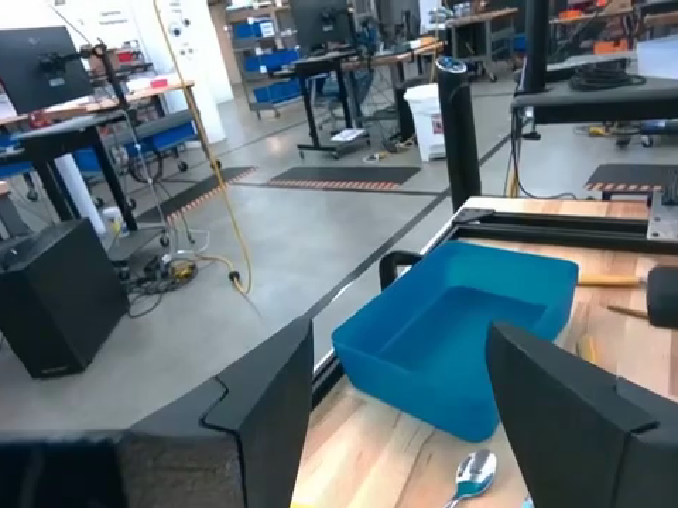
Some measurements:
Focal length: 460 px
From the look of it, point (86, 294) is 2.35m from the camera.
Of the two, point (47, 244) and point (552, 154), the one nearest the camera is point (47, 244).
In the real scene, point (47, 244) and point (149, 43) are separated by 3.84m, point to point.
